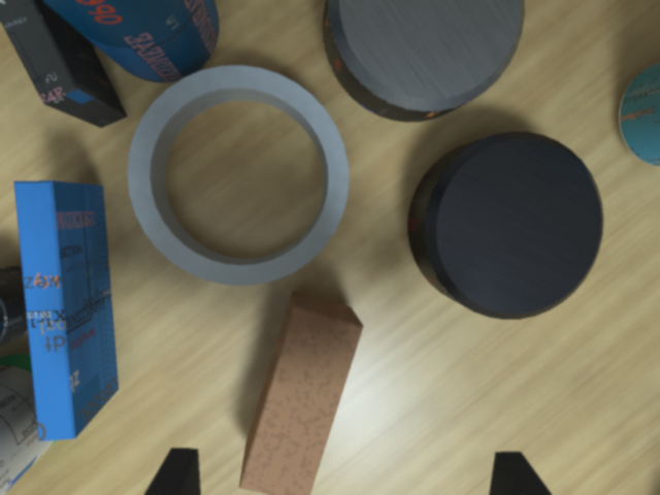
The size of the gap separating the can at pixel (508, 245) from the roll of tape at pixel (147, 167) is 3 cm.
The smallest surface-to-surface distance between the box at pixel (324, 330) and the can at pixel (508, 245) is 4 cm.
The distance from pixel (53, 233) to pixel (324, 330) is 11 cm.
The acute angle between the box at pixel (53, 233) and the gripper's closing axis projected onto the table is 87 deg.
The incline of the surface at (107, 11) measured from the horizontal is 90 deg.
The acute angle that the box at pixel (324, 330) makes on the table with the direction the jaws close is 74 deg.
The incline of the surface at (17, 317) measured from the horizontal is 89 deg.
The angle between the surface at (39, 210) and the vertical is 90 deg.
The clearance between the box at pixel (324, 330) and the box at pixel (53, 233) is 7 cm.
